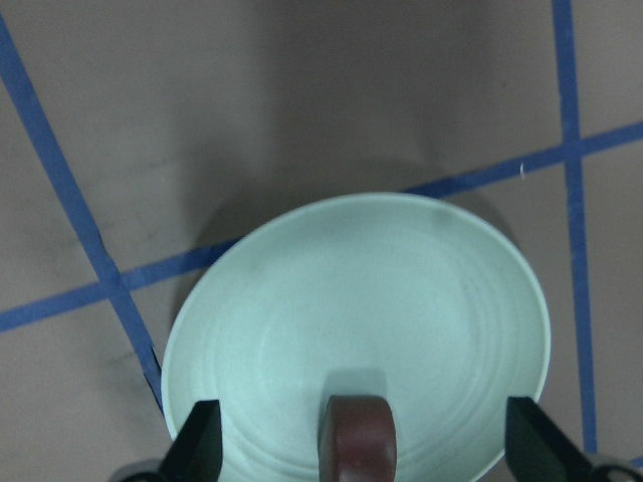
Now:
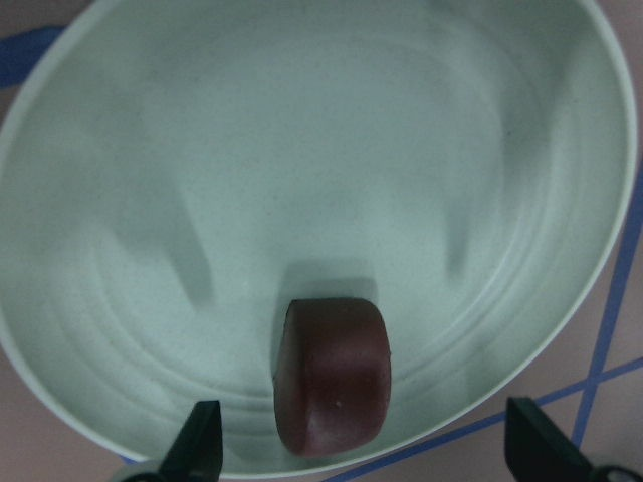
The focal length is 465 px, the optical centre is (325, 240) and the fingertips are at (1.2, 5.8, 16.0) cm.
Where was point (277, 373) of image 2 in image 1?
[320, 447]
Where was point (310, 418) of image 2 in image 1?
[340, 475]
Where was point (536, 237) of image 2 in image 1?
[499, 354]
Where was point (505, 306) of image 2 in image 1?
[487, 406]
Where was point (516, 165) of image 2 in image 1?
[475, 304]
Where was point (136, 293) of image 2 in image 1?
[233, 388]
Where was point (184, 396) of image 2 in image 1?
[258, 462]
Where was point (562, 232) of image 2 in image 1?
[515, 350]
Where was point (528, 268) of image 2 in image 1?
[498, 376]
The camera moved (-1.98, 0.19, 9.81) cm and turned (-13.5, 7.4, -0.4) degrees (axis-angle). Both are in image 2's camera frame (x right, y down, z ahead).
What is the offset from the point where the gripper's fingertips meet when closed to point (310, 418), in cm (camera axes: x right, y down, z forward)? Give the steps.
Same point in image 1: (340, 475)
Lens distortion: small
Without the rotation = (340, 475) rotated by (13.5, -7.4, 0.4) degrees = (280, 350)
Parallax in y = 350 - 418 = -68 px
Pixels from centre = 350 - 240 = 110 px
Depth = (focal length · move down - pixels from centre · move ahead) / parallax = (465 · 0.19 - 110 · 9.81) / (-68) = (88.35 - 1079.1) / (-68) = -990.75 / (-68) = 14.6 cm
Right of the camera = (x - centre x) · depth / focal length = (310 - 325) · 14.6 / 465 = -0.5 cm
Down from the camera = (y - centre y) · depth / focal length = (418 - 240) · 14.6 / 465 = 5.6 cm
Offset = (right, down, depth) - fingertips = (-0.5, 5.6, 14.6) - (1.2, 5.8, 16.0) = (-1.7, -0.2, -1.4) cm
Between the fingers? yes
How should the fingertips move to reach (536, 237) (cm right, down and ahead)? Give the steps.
Same point in image 1: (499, 354)
Lens distortion: small
Without the rotation = (499, 354) rotated by (13.5, -7.4, 0.4) degrees = (429, 241)
Parallax in x = 429 - 536 = -107 px
Pixels from centre = 429 - 325 = 104 px
Depth = (focal length · move right - pixels from centre · move ahead) / parallax = (465 · (-1.98) - 104 · 9.81) / (-107) = (-920.7 - 1020.24) / (-107) = -1940.94 / (-107) = 18.1 cm
Right of the camera = (x - centre x) · depth / focal length = (536 - 325) · 18.1 / 465 = 8.2 cm
Down from the camera = (y - centre y) · depth / focal length = (237 - 240) · 18.1 / 465 = -0.1 cm
Offset = (right, down, depth) - fingertips = (8.2, -0.1, 18.1) - (1.2, 5.8, 16.0) = (7.0, -5.9, 2.1) cm
Between the fingers? no
